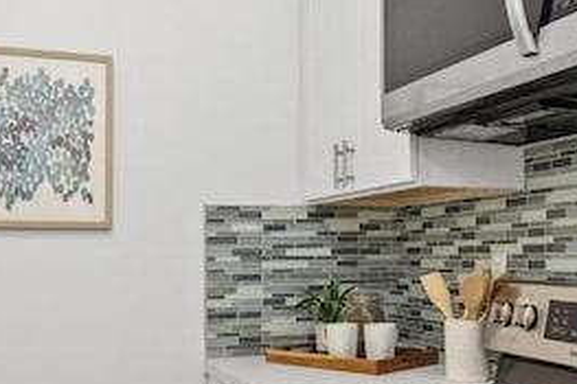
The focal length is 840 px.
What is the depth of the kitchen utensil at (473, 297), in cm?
206.2
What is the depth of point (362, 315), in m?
2.47
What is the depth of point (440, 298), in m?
2.14
